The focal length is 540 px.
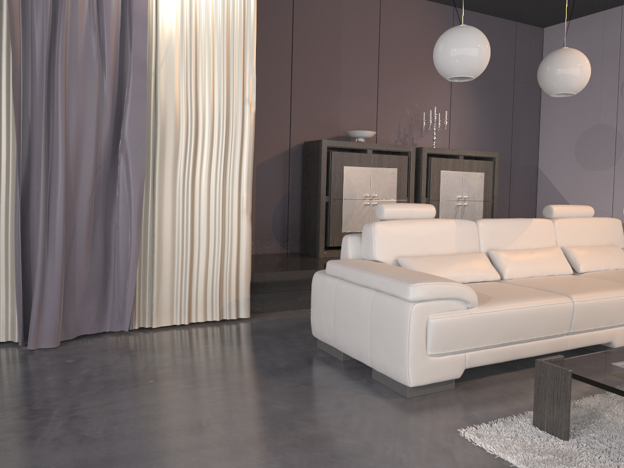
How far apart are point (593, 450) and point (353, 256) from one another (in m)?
1.55

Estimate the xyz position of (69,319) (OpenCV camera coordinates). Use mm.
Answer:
(-1413, 655, 3148)

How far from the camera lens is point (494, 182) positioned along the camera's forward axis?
5.92 m

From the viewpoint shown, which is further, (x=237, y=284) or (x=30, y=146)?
(x=237, y=284)

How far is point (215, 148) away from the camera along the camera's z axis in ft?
11.9

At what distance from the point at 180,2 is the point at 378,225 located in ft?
6.29

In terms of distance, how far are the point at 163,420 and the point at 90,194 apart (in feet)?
4.98

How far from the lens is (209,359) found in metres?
2.92

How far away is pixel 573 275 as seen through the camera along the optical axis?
3611 mm

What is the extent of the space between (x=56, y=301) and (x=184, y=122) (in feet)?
4.38

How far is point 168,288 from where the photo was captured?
3.51m

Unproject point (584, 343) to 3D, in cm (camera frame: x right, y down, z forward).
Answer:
(149, 75, 297)

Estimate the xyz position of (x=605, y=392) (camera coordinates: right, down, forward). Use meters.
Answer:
(1.40, 0.88, 2.58)

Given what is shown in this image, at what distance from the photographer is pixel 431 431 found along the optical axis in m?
2.12

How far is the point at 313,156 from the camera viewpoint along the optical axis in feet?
16.4

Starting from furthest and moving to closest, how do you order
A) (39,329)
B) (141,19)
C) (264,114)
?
(264,114)
(141,19)
(39,329)

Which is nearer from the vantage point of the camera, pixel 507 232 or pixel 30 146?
pixel 30 146

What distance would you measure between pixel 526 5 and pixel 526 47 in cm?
79

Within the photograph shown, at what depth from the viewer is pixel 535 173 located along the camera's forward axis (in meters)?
6.80

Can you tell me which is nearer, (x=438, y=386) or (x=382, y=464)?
(x=382, y=464)

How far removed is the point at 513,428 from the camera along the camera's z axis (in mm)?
2127

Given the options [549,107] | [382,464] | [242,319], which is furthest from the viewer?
[549,107]

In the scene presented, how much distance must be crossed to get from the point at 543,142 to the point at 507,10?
67.0 inches
